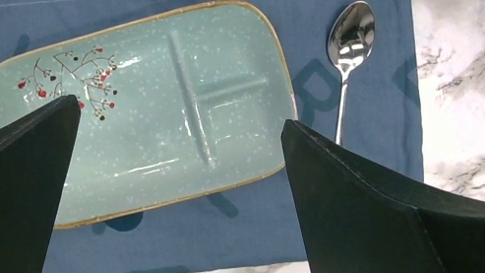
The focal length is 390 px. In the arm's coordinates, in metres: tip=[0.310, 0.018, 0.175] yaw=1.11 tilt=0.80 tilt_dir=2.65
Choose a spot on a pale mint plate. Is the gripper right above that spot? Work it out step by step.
Pale mint plate: at (184, 90)
Going straight down, the gripper lands at: (176, 90)
Gap right in the picture ≈ 0.006 m
Gap up in the picture ≈ 0.001 m
Picture right, in the arm's axes = (cos(yaw), sin(yaw)) = (cos(1.11), sin(1.11)) = (0.445, 0.896)
Picture up, in the arm's axes = (-sin(yaw), cos(yaw)) = (-0.896, 0.445)
Move = gap right × picture right + gap up × picture up = 0.006 × (0.445, 0.896) + 0.001 × (-0.896, 0.445) = (0.002, 0.006) m
Target = tip + move = (0.310, 0.018) + (0.002, 0.006) = (0.312, 0.024) m
Distance to move = √(0.002² + 0.006²) = 0.006 m
Lined up (within 0.02 m)? 0.006 < 0.02, so yes
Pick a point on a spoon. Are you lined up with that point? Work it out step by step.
Spoon: at (350, 40)
Going straight down, the gripper lands at: (176, 90)
Gap right in the picture ≈ 0.133 m
Gap up in the picture ≈ 0.037 m
Picture right, in the arm's axes = (cos(yaw), sin(yaw)) = (cos(1.11), sin(1.11)) = (0.445, 0.896)
Picture up, in the arm's axes = (-sin(yaw), cos(yaw)) = (-0.896, 0.445)
Move = gap right × picture right + gap up × picture up = 0.133 × (0.445, 0.896) + 0.037 × (-0.896, 0.445) = (0.026, 0.136) m
Target = tip + move = (0.310, 0.018) + (0.026, 0.136) = (0.336, 0.154) m
Distance to move = √(0.026² + 0.136²) = 0.138 m
Lined up (within 0.02 m)? 0.138 ≥ 0.02, so no
